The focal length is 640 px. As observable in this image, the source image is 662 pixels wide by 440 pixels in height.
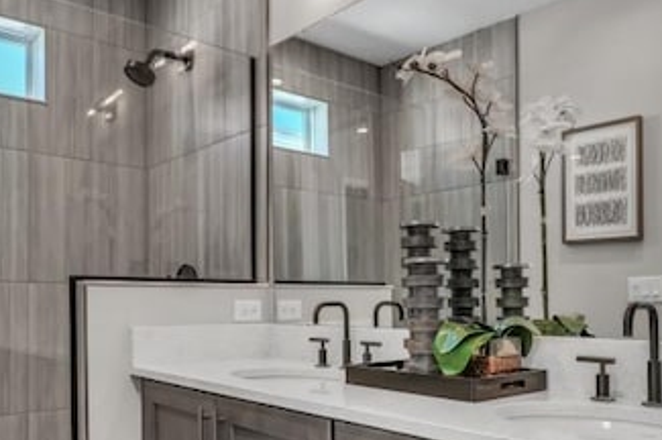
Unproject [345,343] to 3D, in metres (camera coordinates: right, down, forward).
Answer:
(0.05, 0.43, 2.17)

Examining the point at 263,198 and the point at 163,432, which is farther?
the point at 263,198

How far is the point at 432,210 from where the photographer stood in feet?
6.55

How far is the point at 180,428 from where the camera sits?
1876 millimetres

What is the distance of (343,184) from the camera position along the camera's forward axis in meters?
2.39

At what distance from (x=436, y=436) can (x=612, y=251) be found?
2.34 ft

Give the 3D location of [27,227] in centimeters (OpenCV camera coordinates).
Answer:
(-112, 3, 229)

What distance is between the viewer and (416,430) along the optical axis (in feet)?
3.87

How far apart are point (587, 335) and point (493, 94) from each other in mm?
702

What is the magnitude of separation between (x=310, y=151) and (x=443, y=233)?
850mm

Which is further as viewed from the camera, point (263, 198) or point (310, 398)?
point (263, 198)

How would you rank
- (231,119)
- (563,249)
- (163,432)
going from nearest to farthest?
1. (563,249)
2. (163,432)
3. (231,119)

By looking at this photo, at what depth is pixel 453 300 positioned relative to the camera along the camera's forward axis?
1800mm

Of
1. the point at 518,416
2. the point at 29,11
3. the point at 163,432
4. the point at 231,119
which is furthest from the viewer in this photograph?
the point at 231,119

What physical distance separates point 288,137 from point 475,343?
136 centimetres

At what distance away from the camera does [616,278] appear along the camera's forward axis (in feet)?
5.08

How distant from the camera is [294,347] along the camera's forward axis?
2.46m

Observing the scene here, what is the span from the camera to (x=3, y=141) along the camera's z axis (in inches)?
88.4

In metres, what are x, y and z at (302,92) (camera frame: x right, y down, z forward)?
(-0.12, -0.50, 2.55)

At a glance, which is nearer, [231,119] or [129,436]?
[129,436]

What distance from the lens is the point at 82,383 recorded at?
204 centimetres

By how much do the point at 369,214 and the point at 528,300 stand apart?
2.36 feet

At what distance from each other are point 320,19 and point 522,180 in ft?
3.69
